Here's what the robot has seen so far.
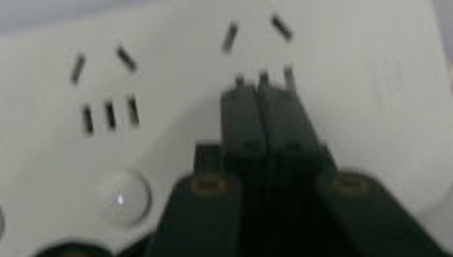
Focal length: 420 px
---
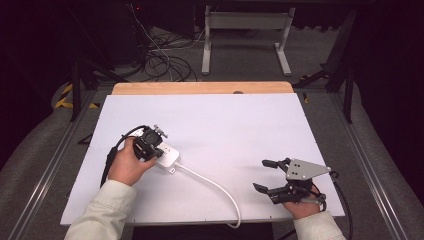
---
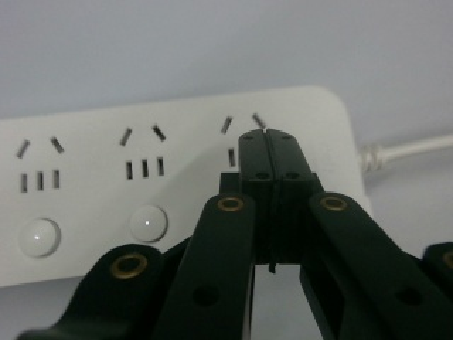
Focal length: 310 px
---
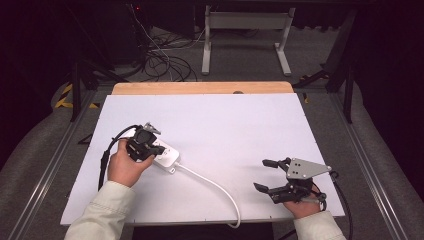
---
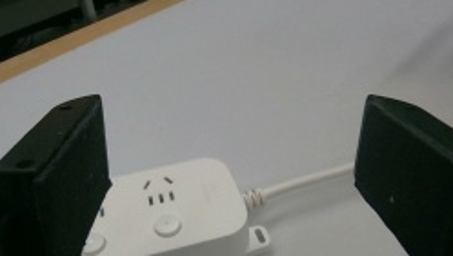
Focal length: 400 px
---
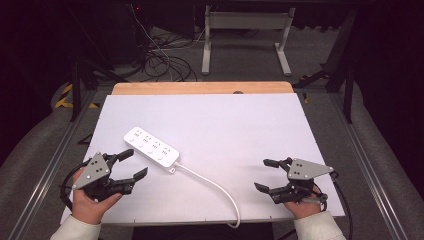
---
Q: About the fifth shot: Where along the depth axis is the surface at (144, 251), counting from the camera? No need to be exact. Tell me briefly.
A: Roughly 206 mm from the viewpoint.
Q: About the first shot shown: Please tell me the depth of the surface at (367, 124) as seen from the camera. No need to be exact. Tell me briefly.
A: 107 mm or so.
